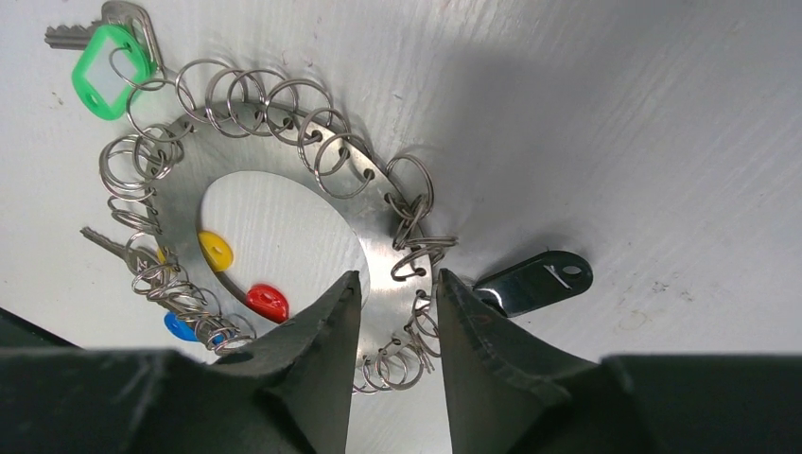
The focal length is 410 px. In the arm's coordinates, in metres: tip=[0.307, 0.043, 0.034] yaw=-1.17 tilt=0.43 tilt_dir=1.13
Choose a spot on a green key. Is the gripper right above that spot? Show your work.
Green key: pixel (104, 89)
Going straight down, the gripper lands at: (410, 254)
Offset right in the picture ~ -0.127 m
Offset up in the picture ~ 0.057 m
Picture right, in the arm's axes = (cos(yaw), sin(yaw)) = (cos(-1.17), sin(-1.17)) = (0.390, -0.921)
Picture up, in the arm's axes = (-sin(yaw), cos(yaw)) = (0.921, 0.390)
Move = offset right * picture right + offset up * picture up = -0.127 * (0.390, -0.921) + 0.057 * (0.921, 0.390) = (0.003, 0.139) m
New position = tip + move = (0.307, 0.043) + (0.003, 0.139) = (0.310, 0.182) m
Distance to move = sqrt(0.003**2 + 0.139**2) = 0.139 m
Lined up (within 0.02 m)? 0.139 >= 0.02, so no
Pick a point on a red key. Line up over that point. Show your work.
Red key: pixel (266, 300)
Going straight down, the gripper lands at: (410, 254)
Offset right in the picture ~ -0.077 m
Offset up in the picture ~ -0.046 m
Picture right, in the arm's axes = (cos(yaw), sin(yaw)) = (cos(-1.17), sin(-1.17)) = (0.390, -0.921)
Picture up, in the arm's axes = (-sin(yaw), cos(yaw)) = (0.921, 0.390)
Move = offset right * picture right + offset up * picture up = -0.077 * (0.390, -0.921) + (-0.046) * (0.921, 0.390) = (-0.072, 0.053) m
New position = tip + move = (0.307, 0.043) + (-0.072, 0.053) = (0.235, 0.096) m
Distance to move = sqrt((-0.072)**2 + 0.053**2) = 0.089 m
Lined up already (within 0.02 m)? 0.089 >= 0.02, so no
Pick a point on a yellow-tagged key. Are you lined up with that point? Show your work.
Yellow-tagged key: pixel (218, 254)
Going straight down, the gripper lands at: (410, 254)
Offset right in the picture ~ -0.098 m
Offset up in the picture ~ -0.020 m
Picture right, in the arm's axes = (cos(yaw), sin(yaw)) = (cos(-1.17), sin(-1.17)) = (0.390, -0.921)
Picture up, in the arm's axes = (-sin(yaw), cos(yaw)) = (0.921, 0.390)
Move = offset right * picture right + offset up * picture up = -0.098 * (0.390, -0.921) + (-0.020) * (0.921, 0.390) = (-0.057, 0.082) m
New position = tip + move = (0.307, 0.043) + (-0.057, 0.082) = (0.250, 0.125) m
Distance to move = sqrt((-0.057)**2 + 0.082**2) = 0.100 m
Lined up (within 0.02 m)? 0.100 >= 0.02, so no
